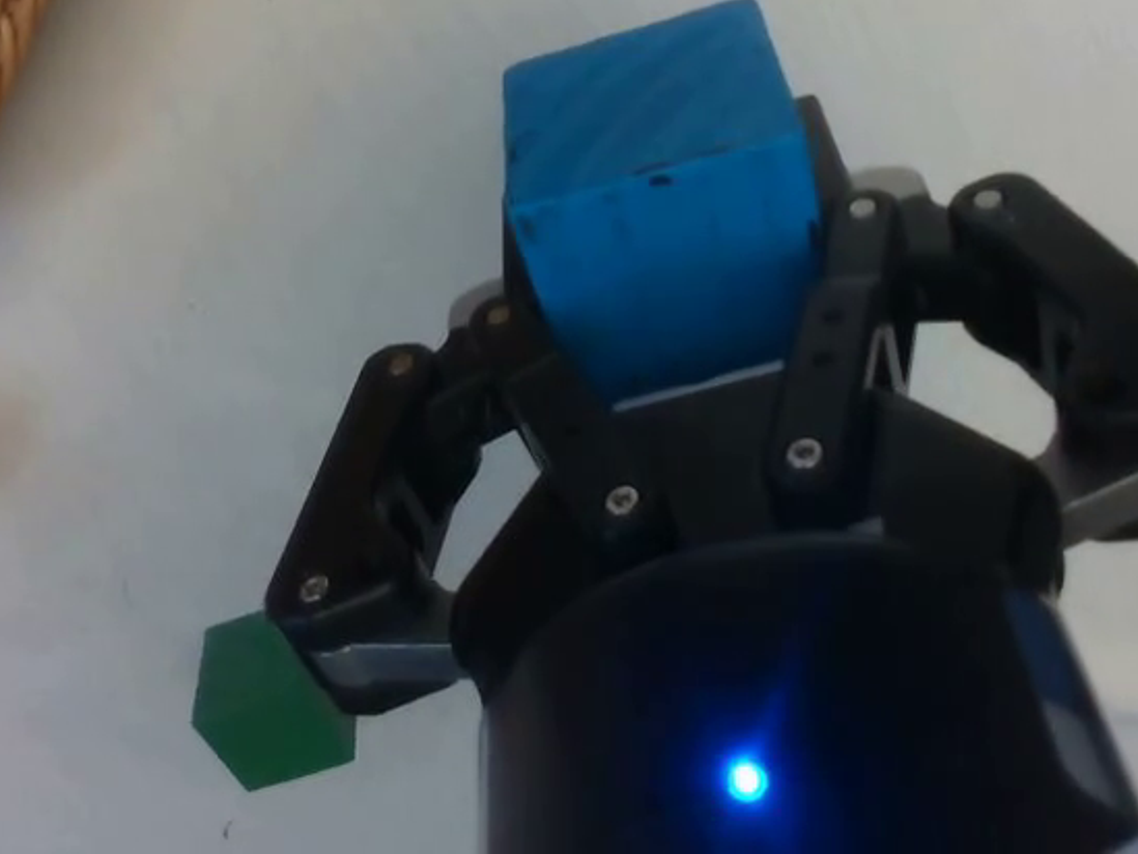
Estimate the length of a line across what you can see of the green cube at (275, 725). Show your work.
Real size ~ 6.9 cm
Edge pixels: (206, 643), (314, 772)
Size in the image = sqrt((314 - 206)**2 + (772 - 643)**2) = 168 px
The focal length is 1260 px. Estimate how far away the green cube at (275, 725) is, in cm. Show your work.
Distance = focal length * real size / size in the image = 1260 * 6.9 / 168 = 51.8 cm
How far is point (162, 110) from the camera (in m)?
0.396
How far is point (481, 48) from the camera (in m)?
0.392
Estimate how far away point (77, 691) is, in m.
0.552
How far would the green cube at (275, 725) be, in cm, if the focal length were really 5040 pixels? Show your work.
Distance = focal length * real size / size in the image = 5040 * 6.9 / 168 = 207.0 cm
